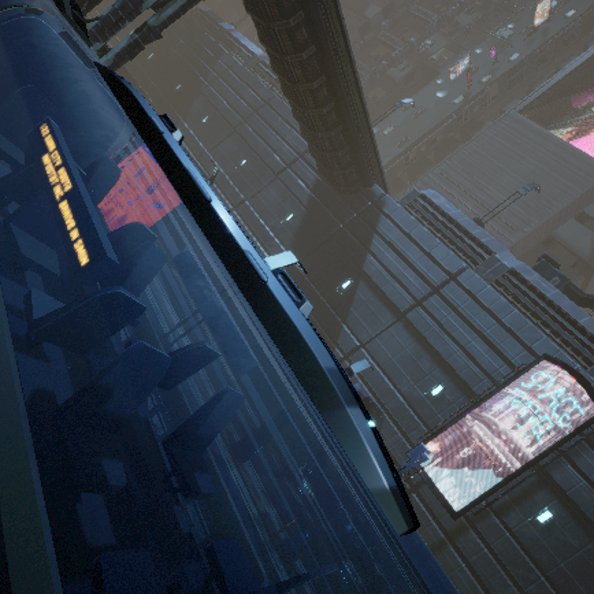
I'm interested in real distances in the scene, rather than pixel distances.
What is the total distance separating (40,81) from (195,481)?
5.81m

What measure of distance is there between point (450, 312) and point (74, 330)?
18288 millimetres

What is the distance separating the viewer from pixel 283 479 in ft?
59.2

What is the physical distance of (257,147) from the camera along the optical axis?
28.1m

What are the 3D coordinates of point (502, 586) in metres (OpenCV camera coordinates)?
(6.90, 9.74, 15.00)

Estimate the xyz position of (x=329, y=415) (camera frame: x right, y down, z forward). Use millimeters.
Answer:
(191, 722, 2678)

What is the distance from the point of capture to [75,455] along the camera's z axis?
2585 millimetres

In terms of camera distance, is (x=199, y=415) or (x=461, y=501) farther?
(x=461, y=501)

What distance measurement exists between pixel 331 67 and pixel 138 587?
1847 cm

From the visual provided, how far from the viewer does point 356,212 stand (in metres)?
23.6

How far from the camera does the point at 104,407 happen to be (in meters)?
2.86

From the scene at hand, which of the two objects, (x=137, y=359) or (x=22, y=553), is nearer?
(x=22, y=553)

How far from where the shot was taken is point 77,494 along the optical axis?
284cm

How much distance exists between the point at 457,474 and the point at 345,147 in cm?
1486

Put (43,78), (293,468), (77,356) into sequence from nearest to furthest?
1. (77,356)
2. (43,78)
3. (293,468)

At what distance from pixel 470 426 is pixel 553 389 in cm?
343

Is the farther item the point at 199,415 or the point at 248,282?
the point at 199,415

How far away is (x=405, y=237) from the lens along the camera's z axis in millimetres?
21827

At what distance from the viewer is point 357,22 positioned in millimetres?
45494

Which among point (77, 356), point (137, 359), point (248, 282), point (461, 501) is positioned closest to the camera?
point (137, 359)

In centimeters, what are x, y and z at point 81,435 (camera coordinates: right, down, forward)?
(-139, 89, 274)

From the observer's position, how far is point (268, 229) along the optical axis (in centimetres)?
2510

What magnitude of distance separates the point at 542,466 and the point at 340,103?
16133 mm
